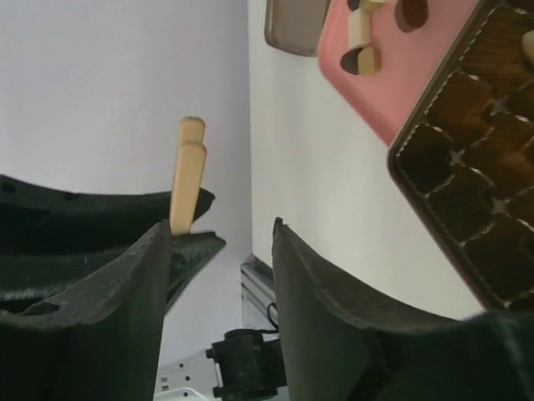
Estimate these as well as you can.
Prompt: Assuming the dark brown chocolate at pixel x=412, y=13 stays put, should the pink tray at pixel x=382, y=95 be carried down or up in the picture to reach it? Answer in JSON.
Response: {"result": "up"}

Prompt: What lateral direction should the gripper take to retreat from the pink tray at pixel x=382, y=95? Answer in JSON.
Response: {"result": "left"}

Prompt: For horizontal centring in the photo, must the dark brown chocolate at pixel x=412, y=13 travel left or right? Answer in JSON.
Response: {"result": "left"}

